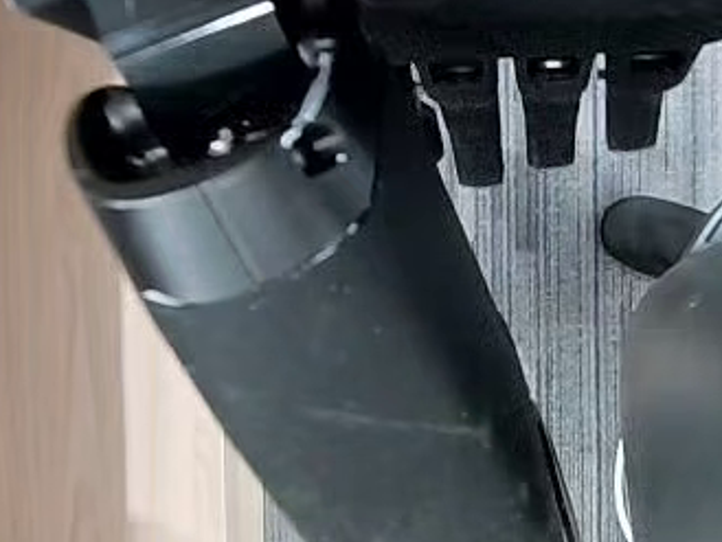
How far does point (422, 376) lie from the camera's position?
73mm

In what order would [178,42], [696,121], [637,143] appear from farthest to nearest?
[696,121] → [637,143] → [178,42]

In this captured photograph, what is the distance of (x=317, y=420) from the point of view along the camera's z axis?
0.244 feet

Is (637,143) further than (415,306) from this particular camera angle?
Yes

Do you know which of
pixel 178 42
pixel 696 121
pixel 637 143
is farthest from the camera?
pixel 696 121

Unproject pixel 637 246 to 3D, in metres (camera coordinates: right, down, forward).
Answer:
(0.220, -0.019, 0.498)

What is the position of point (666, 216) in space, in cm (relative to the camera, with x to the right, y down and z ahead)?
(24.1, -4.3, 48.9)

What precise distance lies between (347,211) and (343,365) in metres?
0.017

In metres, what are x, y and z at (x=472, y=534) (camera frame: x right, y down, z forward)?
(0.015, 0.034, 0.087)

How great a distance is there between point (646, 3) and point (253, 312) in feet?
0.153

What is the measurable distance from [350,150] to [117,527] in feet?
2.078

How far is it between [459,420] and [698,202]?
500 mm

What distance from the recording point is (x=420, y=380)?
0.073 metres

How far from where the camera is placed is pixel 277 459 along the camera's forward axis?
78 mm

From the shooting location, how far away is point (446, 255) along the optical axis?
0.074 metres

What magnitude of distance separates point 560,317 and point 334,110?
1.704ft

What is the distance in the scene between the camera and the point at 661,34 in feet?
0.213

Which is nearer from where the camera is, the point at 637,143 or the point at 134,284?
the point at 134,284

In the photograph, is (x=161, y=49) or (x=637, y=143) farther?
(x=637, y=143)

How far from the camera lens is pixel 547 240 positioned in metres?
0.546

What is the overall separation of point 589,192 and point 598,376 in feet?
0.514

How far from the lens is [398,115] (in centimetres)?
6.9

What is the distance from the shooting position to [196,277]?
64 mm
